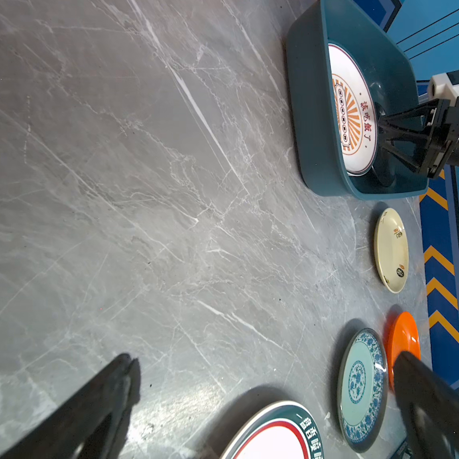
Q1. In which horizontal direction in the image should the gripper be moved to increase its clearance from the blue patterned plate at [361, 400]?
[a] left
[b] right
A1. [a]

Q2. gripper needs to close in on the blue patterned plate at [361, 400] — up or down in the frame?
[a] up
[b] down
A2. [b]

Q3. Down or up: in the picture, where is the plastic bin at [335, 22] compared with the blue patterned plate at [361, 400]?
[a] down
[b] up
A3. [b]

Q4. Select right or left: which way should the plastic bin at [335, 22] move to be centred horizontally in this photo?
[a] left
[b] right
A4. [a]

